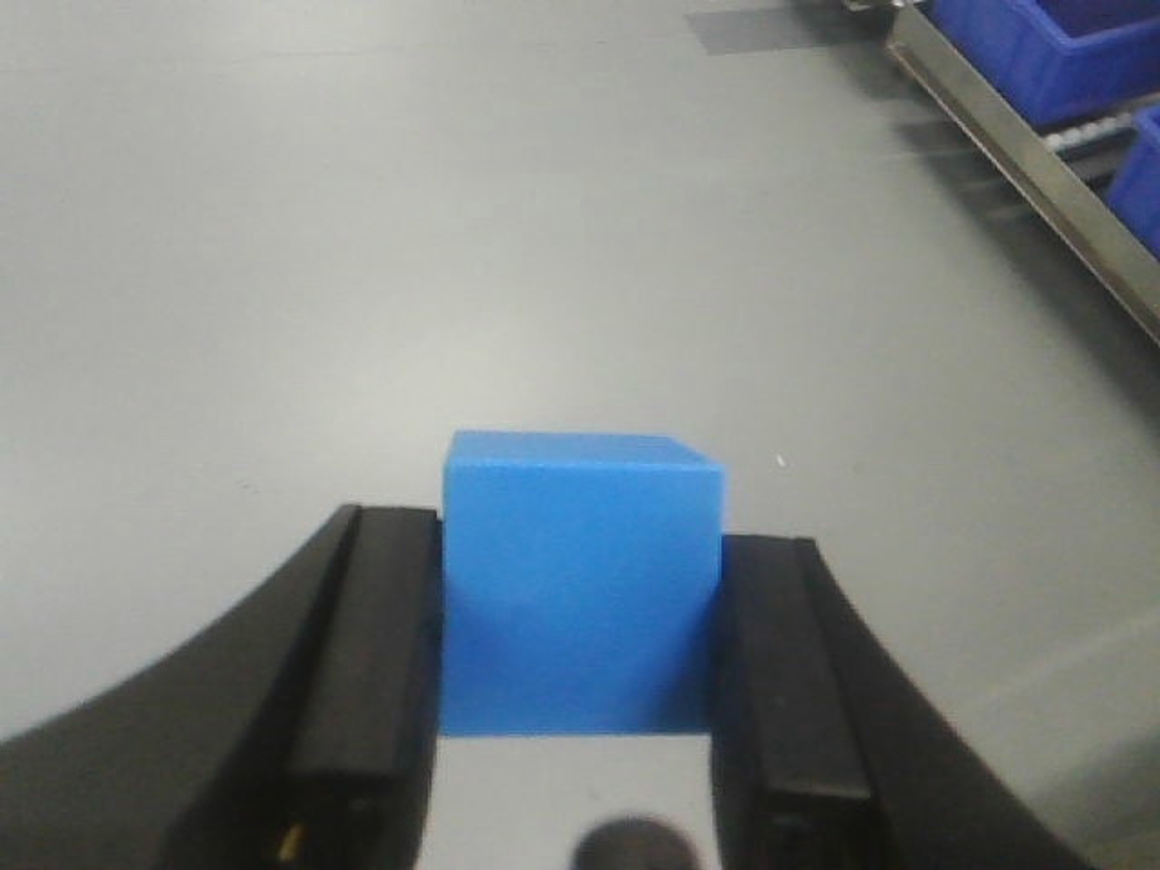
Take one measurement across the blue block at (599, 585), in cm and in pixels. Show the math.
Actual span ≈ 3.1 cm
Edge pixels: (446, 583), (715, 587)
Apparent span = √((715 - 446)² + (587 - 583)²) = 269 px
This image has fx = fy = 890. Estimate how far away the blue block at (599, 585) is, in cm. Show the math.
Depth = focal length × actual span / apparent span = 890 × 3.1 / 269 = 10.3 cm
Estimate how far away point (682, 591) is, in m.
0.10
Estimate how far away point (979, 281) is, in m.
1.60
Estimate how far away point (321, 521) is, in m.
0.96
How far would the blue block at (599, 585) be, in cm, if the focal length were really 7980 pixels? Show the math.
Depth = focal length × actual span / apparent span = 7980 × 3.1 / 269 = 92.0 cm
